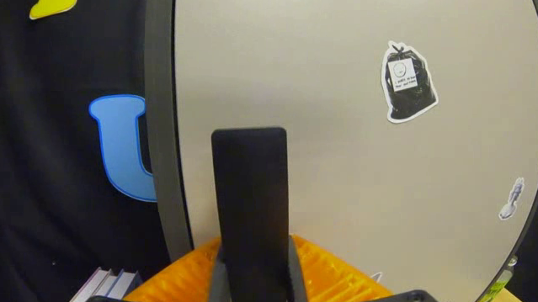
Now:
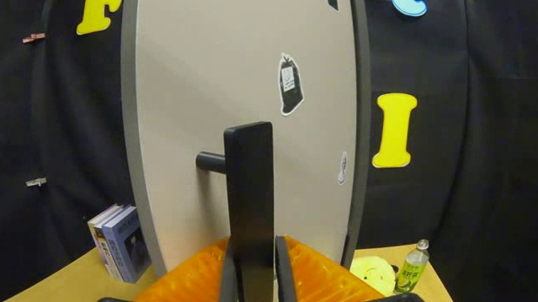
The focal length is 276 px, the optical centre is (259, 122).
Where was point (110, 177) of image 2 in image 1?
[79, 215]
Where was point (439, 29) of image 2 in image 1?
hidden
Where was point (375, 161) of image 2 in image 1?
hidden
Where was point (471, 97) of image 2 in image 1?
hidden
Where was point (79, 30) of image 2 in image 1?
[33, 14]
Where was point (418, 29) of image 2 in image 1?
hidden
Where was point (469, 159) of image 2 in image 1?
hidden
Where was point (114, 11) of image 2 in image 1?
out of view
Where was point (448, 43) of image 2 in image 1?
hidden
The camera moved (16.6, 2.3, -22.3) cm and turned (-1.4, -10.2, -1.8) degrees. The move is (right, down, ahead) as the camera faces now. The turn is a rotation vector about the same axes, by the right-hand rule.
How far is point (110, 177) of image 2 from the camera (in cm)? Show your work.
In image 1: (79, 215)
Lens distortion: too large to triangulate
Estimated depth ~ 87.5 cm
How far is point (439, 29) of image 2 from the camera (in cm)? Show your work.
In image 1: hidden, so can't triangulate
Estimated depth ~ 86.0 cm
